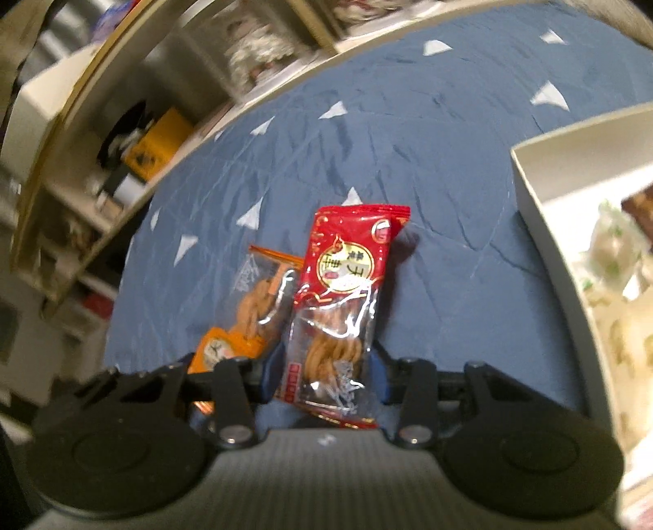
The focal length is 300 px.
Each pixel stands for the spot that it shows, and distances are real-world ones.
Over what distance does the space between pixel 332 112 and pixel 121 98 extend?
74.2 centimetres

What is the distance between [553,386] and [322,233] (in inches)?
6.03

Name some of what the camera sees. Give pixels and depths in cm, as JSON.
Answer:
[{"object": "red packet", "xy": [343, 310], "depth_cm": 14.1}, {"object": "yellow-orange box", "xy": [161, 143], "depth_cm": 56.6}]

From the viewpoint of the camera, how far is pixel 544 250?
0.128 m

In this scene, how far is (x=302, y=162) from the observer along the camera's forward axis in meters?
0.282

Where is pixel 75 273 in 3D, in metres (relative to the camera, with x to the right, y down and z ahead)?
(-0.866, -0.012, 0.785)

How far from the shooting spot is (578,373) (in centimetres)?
10.7

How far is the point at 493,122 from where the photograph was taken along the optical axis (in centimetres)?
19.6

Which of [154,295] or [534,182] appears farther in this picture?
[154,295]

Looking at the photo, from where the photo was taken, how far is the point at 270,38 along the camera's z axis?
14.90 inches

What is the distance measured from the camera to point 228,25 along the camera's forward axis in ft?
1.170

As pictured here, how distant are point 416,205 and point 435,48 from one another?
25.3cm

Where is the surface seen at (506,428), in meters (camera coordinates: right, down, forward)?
(0.040, 0.034, 0.052)

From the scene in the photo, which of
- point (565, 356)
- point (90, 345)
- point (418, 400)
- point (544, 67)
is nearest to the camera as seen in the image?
point (418, 400)

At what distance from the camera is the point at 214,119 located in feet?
1.834

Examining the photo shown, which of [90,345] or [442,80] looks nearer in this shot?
[442,80]

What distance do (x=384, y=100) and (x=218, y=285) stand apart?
24.5 centimetres

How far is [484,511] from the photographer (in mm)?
33
